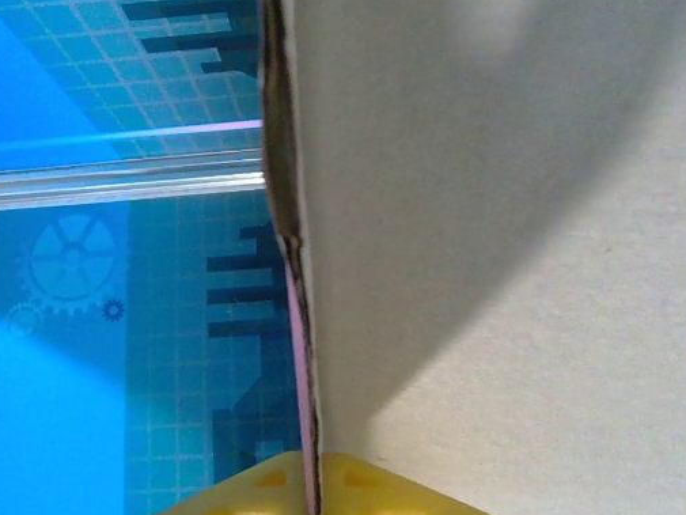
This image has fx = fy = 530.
1. Along the viewing direction, how far away is the surface at (75,406)? Roughly is fine.
0.64 m
2. Say whether the surface at (14,49) is located less than 1 m from the camera that shot this. Reply YES or NO.
YES
3. How far away does the surface at (253,419) sit from the point where this was shot? Roughly is fine.
0.63 m
4. For this image, determine the depth of the surface at (137,84). Roughly is fine.
0.54 m
